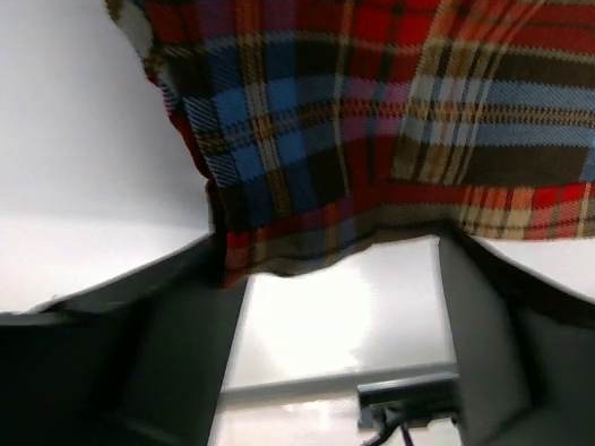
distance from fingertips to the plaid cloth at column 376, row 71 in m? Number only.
0.062
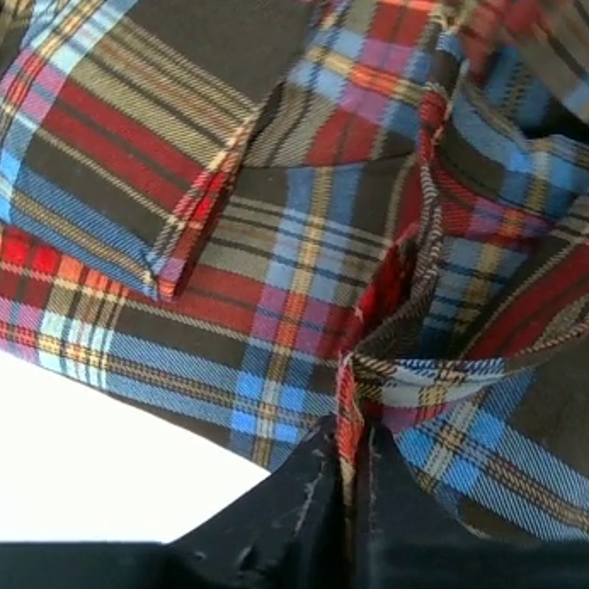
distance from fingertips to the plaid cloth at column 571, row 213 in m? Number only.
0.088
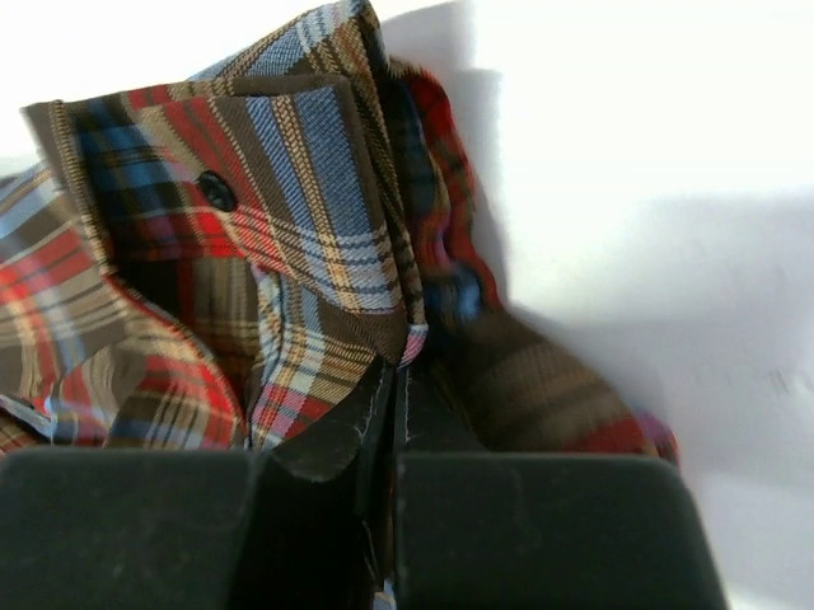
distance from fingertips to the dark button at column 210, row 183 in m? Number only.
0.072
